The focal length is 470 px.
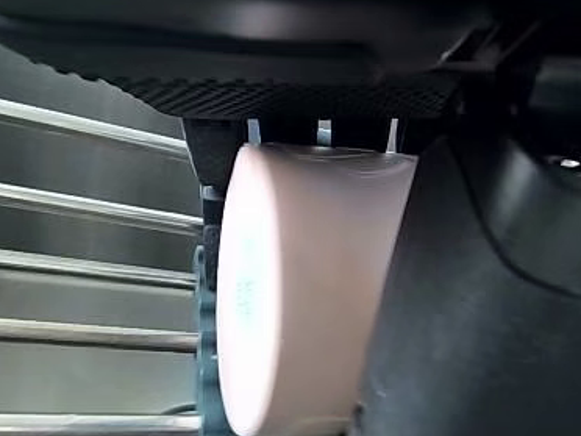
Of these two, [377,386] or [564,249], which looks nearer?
[564,249]

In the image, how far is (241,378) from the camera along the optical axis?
0.098 m

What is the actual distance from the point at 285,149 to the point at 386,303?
4.2 cm

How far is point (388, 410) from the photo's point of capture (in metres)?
0.068

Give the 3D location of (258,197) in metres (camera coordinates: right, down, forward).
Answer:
(-0.006, -0.004, 0.091)

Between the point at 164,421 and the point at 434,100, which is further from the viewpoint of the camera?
the point at 164,421

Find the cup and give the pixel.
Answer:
[311,285]

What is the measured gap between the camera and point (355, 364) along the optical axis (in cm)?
8.3

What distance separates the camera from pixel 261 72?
0.065 m

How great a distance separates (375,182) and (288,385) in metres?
0.039

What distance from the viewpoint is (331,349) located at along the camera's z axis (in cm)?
8.1

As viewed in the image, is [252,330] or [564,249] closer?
[564,249]

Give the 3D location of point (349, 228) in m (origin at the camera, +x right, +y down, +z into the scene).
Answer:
(0.010, 0.002, 0.082)

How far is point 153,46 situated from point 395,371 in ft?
0.174

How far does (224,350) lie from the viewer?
11.4 cm

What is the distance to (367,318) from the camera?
8.1cm

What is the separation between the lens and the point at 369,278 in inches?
3.17
